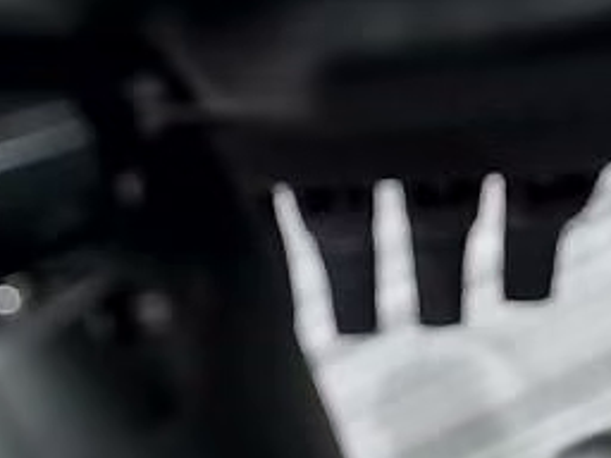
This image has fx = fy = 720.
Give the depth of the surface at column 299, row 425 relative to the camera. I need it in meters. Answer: 0.070 m
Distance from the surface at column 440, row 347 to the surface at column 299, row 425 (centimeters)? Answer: 56.0 cm
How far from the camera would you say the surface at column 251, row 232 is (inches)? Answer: 2.8 in
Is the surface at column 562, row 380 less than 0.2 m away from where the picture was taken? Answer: Nope
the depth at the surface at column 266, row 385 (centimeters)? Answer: 6.7 cm
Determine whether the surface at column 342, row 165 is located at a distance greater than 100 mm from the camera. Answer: Nope
